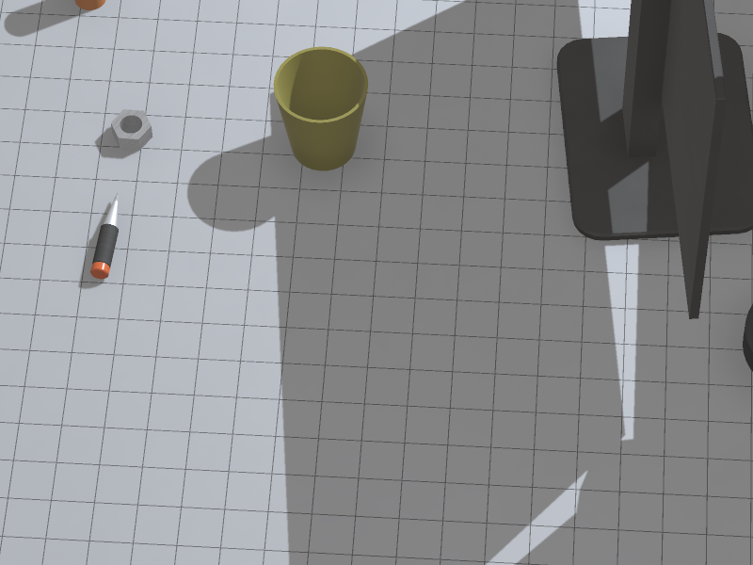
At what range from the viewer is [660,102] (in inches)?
112.20

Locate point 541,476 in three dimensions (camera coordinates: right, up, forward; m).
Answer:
(0.139, -0.163, 2.751)

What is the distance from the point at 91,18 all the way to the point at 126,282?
296 millimetres

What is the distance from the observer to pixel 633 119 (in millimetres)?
2869

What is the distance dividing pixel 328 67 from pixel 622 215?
29.3cm

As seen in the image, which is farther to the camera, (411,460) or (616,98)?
(616,98)

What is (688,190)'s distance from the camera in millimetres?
2687

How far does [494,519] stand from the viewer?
2729 millimetres

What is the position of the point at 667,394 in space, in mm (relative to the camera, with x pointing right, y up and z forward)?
(250, -96, 2794)

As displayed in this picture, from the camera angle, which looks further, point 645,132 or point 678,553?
point 645,132

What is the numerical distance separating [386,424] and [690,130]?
0.371m

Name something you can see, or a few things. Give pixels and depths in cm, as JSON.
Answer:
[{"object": "monitor", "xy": [659, 133], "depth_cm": 293.2}, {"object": "nut", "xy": [129, 121], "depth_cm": 294.9}]

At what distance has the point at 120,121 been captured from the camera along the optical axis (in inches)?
115.75

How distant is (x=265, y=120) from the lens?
2.959m

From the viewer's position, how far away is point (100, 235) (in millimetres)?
2874

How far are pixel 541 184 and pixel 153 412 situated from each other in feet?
1.353

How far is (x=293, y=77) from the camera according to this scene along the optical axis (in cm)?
289.9
